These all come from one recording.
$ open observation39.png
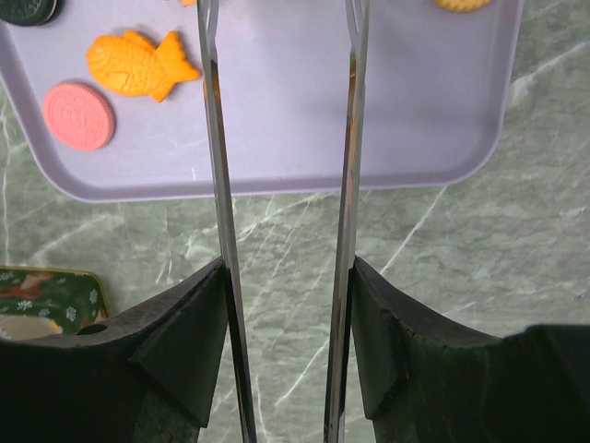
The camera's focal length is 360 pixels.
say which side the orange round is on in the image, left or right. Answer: left
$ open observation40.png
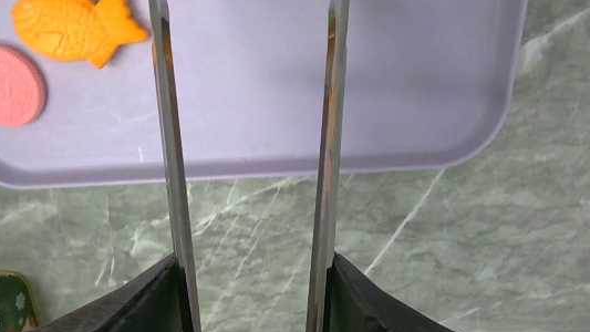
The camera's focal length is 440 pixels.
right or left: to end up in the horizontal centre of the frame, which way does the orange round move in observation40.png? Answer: right
